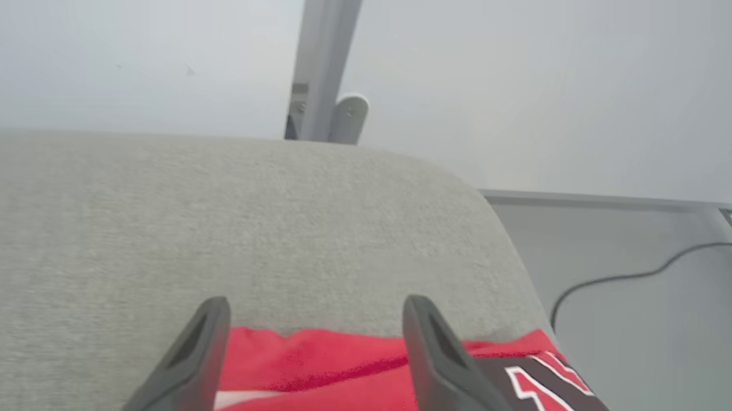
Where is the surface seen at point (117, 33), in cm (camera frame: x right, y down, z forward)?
(-22.5, -15.8, 36.6)

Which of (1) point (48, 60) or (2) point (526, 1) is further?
(2) point (526, 1)

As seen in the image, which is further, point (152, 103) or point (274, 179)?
point (152, 103)

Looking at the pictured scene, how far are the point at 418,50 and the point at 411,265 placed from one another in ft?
1.026

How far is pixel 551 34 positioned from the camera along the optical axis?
0.564 m

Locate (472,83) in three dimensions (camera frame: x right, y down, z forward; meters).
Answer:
(0.135, -0.156, 0.586)

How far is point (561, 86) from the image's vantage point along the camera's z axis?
2.126 feet

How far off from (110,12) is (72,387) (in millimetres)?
321

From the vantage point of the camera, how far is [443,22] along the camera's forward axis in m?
0.500

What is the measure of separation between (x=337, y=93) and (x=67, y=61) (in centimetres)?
29.2

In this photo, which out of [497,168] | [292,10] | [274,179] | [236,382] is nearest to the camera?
[236,382]

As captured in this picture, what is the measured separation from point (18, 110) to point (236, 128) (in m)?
0.221

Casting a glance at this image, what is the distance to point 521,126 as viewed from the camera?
688mm

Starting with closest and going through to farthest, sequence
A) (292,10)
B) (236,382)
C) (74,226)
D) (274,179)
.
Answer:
1. (236,382)
2. (74,226)
3. (274,179)
4. (292,10)

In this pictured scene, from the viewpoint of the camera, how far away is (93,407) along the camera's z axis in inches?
6.92

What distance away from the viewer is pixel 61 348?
187mm

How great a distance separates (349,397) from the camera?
18.9 centimetres

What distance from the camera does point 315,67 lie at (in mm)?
493

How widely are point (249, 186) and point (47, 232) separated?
13.4 centimetres

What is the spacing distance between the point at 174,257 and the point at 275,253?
6.3 centimetres

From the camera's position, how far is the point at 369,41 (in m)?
0.492

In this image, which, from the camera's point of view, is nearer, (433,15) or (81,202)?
(81,202)

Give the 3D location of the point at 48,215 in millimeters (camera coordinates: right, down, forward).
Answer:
(-194, 6, 234)
